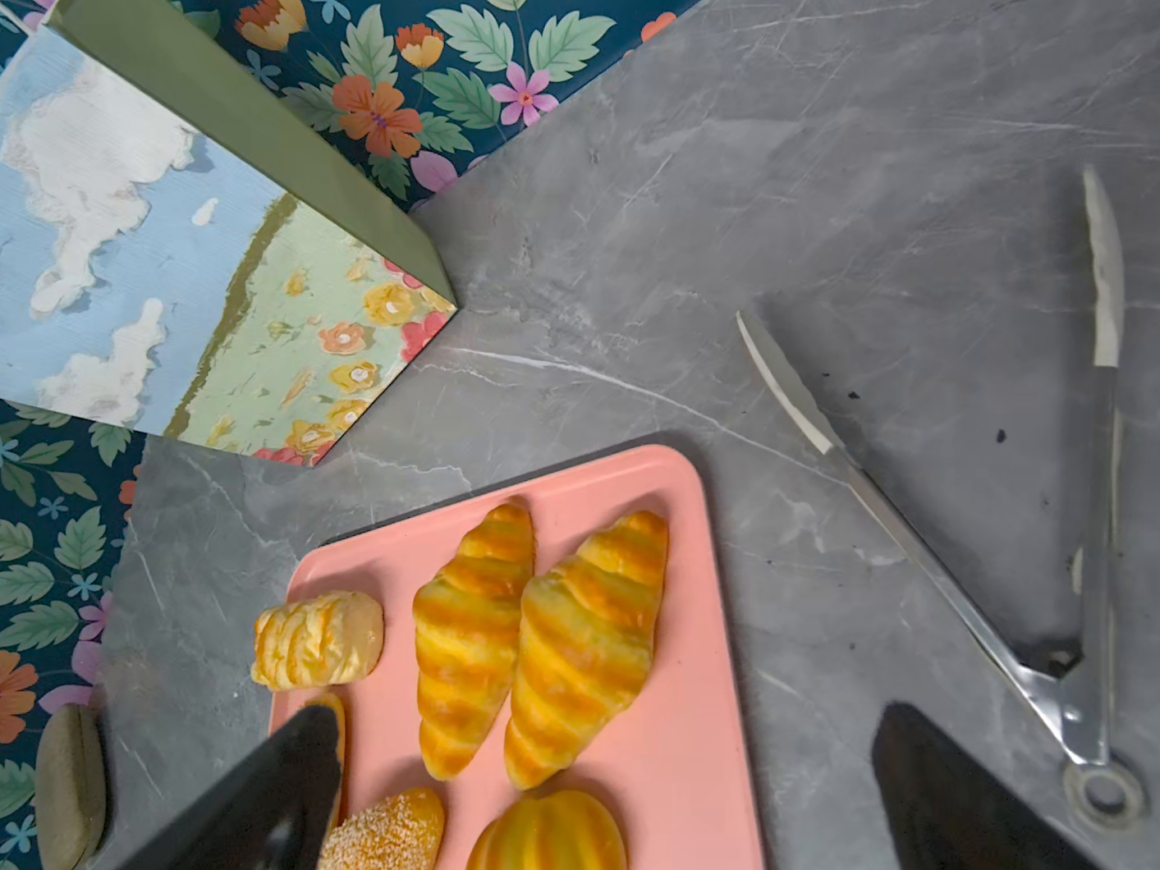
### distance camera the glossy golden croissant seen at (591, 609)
The depth is 28.2 centimetres.

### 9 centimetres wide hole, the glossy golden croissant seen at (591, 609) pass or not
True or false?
True

